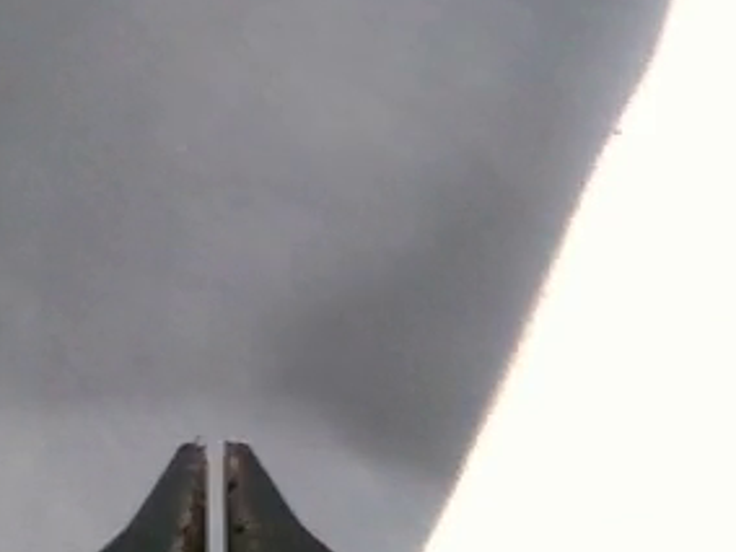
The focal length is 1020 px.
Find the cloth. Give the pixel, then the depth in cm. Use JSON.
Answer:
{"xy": [53, 79], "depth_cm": 14.6}

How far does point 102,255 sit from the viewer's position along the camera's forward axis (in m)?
0.159

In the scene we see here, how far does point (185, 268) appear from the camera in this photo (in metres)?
0.161

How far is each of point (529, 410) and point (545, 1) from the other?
0.074 metres

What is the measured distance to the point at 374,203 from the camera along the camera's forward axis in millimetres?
159

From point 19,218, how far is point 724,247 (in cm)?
11.5

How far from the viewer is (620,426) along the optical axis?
192 mm

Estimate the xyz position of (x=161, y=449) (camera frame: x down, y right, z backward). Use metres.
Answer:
(0.031, -0.037, -0.178)

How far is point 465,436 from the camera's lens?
0.613 feet

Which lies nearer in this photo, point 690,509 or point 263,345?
point 263,345

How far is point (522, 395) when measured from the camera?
0.613 feet

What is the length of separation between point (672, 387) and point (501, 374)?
32 millimetres

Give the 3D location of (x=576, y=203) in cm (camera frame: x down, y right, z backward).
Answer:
(-1.1, 3.2, -16.9)

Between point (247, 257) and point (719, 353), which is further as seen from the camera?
point (719, 353)

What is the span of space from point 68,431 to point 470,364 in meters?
0.071

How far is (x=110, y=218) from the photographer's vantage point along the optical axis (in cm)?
15.7

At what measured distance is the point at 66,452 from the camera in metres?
0.177

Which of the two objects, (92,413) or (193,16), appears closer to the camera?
(193,16)
